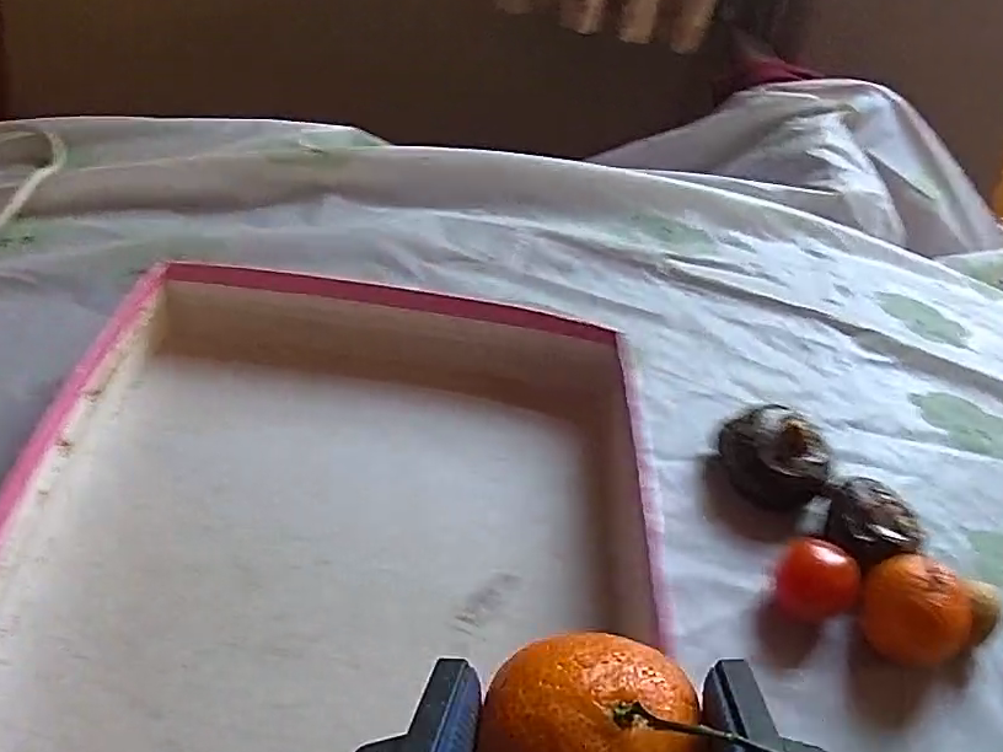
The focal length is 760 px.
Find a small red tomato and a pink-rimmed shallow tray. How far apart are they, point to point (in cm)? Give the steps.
Small red tomato: pixel (814, 571), depth ≈ 24.1 cm
Pink-rimmed shallow tray: pixel (282, 493), depth ≈ 23.0 cm
Gap across the image ≈ 17.5 cm
Depth gap = 24.1 - 23.0 = 1.1 cm
Distance = √(gap across the image² + depth gap²) = √(17.5² + 1.1²) = 17.5 cm
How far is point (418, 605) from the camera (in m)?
0.215
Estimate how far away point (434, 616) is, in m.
0.215
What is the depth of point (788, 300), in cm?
39.5
